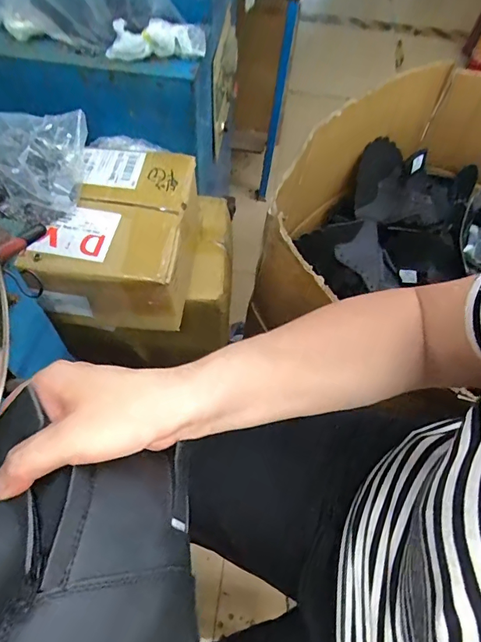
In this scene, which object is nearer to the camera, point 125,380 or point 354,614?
point 125,380

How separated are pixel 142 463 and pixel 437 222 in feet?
2.748

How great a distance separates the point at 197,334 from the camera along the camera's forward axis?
735 mm

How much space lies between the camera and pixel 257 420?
293 mm

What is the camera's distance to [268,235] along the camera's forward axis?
0.661 meters

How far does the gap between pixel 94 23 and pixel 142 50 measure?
0.222 feet

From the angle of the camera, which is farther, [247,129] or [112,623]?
[247,129]

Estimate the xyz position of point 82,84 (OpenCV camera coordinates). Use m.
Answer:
(-0.233, -0.351, 0.636)

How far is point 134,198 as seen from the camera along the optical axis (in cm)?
56.6

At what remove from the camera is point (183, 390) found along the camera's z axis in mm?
249

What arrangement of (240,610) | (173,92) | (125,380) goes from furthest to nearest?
1. (240,610)
2. (173,92)
3. (125,380)

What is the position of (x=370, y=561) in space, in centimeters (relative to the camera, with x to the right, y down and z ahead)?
(11.1, 20.6, 36.7)

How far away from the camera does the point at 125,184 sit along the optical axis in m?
0.579

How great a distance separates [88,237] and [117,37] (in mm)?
302

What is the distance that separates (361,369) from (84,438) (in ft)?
0.621

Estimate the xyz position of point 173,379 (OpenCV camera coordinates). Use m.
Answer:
(-0.039, 0.034, 0.252)

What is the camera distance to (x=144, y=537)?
0.235 metres

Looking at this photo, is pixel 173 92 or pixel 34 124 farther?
pixel 173 92

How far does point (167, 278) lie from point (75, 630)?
37.5 centimetres

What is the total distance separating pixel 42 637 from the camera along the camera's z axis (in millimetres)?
185

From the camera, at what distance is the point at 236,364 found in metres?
0.261

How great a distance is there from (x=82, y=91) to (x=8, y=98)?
130mm

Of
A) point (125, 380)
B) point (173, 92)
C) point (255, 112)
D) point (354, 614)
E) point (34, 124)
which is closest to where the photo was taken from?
point (125, 380)
